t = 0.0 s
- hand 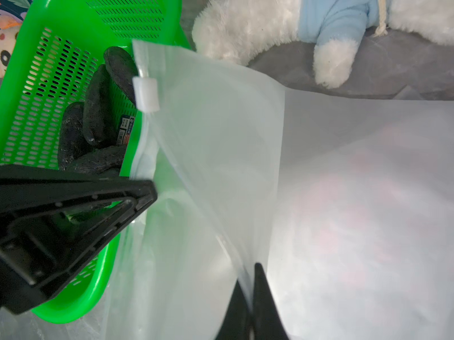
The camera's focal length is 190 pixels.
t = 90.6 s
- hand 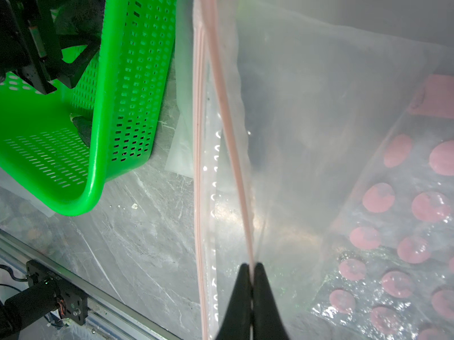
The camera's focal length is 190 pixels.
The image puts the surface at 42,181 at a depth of 9.5 inches.
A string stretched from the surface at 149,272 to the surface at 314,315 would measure 10.1 inches.
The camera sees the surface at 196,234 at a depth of 10.4 inches.
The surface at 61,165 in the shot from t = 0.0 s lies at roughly 13.3 inches from the camera.
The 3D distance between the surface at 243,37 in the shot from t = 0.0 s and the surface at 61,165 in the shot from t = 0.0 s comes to 13.3 inches.
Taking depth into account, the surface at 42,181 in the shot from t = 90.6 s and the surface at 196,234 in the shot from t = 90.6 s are 7.3 inches apart.
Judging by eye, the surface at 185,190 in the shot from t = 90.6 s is 10.7 inches from the camera.
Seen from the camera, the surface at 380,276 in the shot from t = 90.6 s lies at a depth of 6.9 inches.
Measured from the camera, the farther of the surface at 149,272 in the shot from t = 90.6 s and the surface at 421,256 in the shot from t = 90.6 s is the surface at 149,272 in the shot from t = 90.6 s.
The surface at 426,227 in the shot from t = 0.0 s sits 6.6 inches from the camera.
